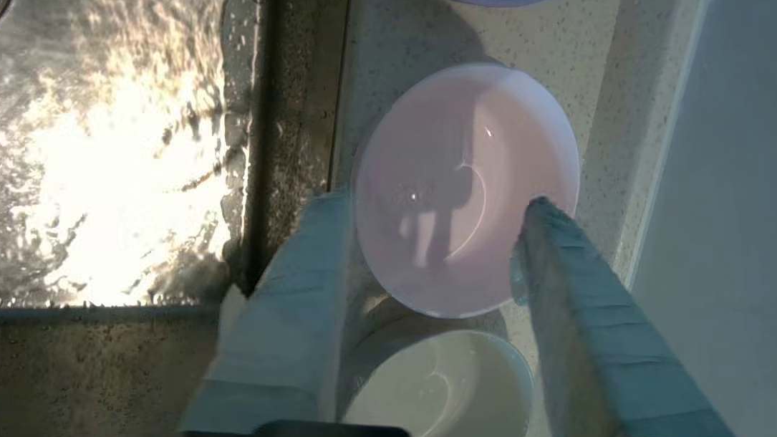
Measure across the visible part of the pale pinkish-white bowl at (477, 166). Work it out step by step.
Physical size ≈ 13.5 cm
Endpoints: (386, 289), (539, 84)
Size in pixels = √((539 - 386)² + (289 - 84)²) = 256 px
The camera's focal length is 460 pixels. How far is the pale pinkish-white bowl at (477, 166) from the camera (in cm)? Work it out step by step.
Distance = focal length · physical size / size in pixels = 460 · 13.5 / 256 = 24.3 cm
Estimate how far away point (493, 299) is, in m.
0.262
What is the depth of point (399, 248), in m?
0.255
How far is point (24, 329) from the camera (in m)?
0.386
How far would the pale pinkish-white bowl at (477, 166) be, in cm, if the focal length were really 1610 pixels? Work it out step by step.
Distance = focal length · physical size / size in pixels = 1610 · 13.5 / 256 = 84.9 cm
